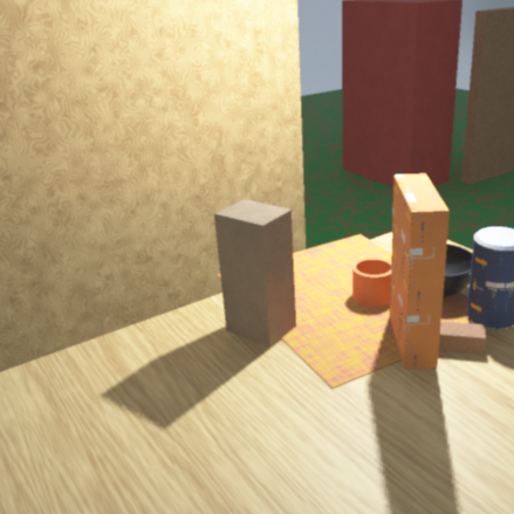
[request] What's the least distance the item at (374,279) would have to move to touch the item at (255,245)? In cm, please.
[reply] Around 10.3 cm
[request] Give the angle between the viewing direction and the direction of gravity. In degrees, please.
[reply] Around 64 deg
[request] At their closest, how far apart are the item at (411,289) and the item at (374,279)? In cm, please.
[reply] Around 2.6 cm
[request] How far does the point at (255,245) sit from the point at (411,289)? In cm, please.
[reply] Around 18.8 cm
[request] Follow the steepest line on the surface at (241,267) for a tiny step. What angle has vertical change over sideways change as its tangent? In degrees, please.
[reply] Around 90 deg
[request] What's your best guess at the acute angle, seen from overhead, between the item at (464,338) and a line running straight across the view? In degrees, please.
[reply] Around 16 deg
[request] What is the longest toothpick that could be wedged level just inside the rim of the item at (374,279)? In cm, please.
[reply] Around 5.1 cm
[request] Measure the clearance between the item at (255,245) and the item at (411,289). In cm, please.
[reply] Around 12.8 cm
